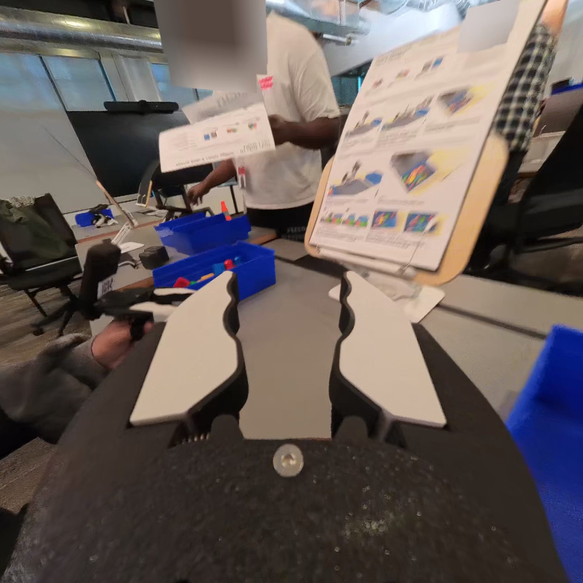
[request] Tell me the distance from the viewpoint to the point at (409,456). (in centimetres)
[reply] 5.0 centimetres from the camera.
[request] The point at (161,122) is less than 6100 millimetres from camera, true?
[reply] Yes.
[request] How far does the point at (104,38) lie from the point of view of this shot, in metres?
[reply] 3.241 metres or so.
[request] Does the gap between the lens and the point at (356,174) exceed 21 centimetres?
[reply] Yes.
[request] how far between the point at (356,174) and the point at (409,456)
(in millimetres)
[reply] ~544 millimetres
